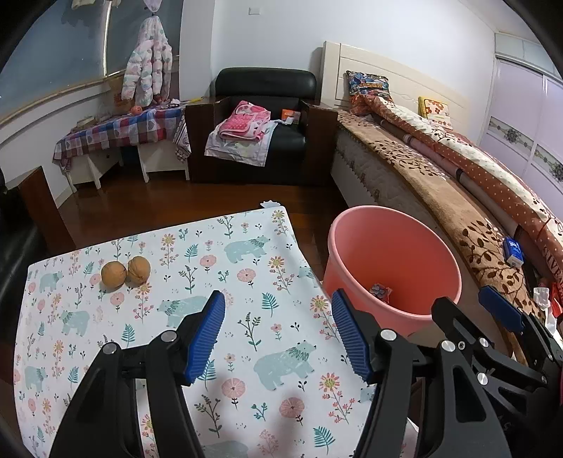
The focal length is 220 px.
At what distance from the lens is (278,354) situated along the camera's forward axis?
20.0 centimetres

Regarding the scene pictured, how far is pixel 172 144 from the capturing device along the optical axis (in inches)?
47.34

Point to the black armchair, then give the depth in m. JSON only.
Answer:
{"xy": [267, 105], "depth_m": 1.379}

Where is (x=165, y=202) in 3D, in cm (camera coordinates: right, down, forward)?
(-70.9, -22.6, 120.4)

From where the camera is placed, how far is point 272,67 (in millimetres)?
1410

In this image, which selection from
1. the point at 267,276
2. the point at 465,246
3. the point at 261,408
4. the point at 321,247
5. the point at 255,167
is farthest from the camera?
the point at 255,167

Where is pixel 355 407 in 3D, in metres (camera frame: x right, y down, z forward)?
(0.073, 0.163, 0.153)

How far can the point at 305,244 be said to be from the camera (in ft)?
3.397

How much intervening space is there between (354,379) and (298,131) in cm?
135.5

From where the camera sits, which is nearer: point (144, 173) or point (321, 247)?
point (321, 247)

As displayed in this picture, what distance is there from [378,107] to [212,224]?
1.355 metres

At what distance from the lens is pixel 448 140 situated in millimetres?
630

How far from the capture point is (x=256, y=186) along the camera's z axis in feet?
4.517

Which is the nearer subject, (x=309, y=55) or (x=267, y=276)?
(x=267, y=276)

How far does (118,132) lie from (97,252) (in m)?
1.328

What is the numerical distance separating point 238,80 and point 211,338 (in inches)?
70.96

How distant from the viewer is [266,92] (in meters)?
1.383

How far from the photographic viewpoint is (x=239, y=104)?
127.5cm
